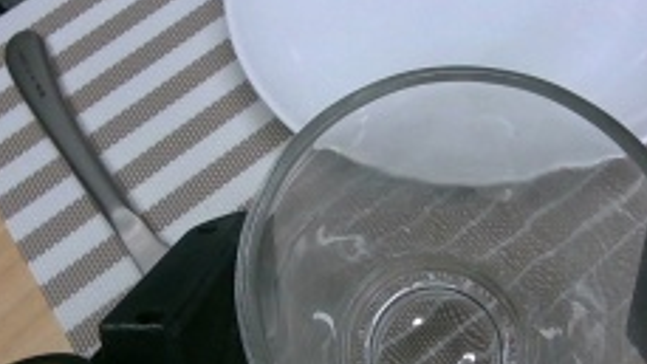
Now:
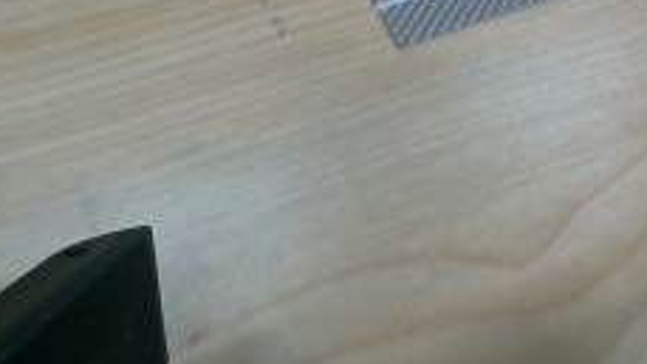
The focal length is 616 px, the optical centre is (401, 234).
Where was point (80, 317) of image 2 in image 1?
on the gripper
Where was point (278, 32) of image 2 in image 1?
out of view
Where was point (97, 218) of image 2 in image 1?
out of view
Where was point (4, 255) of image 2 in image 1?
out of view
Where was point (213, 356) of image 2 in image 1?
out of view
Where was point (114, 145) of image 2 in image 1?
out of view
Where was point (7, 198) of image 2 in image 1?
out of view
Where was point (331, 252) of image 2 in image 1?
out of view
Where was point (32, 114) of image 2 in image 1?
out of view
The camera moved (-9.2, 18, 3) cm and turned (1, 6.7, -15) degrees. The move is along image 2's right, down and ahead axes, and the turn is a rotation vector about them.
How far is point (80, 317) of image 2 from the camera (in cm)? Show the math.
In image 1: it moves with the camera, so can't triangulate
Depth by eye ≈ 7.0 cm
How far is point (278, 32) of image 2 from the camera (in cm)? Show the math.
In image 1: out of view, so can't triangulate
Depth by eye ≈ 13.9 cm
